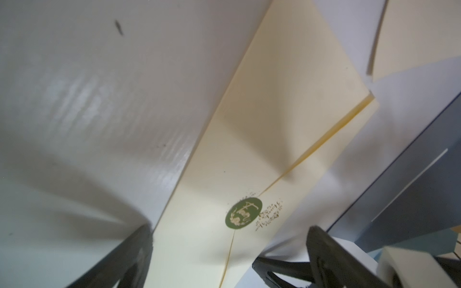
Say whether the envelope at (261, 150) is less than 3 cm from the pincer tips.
nope
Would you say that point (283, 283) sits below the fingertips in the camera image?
yep
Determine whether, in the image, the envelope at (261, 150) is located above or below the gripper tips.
above
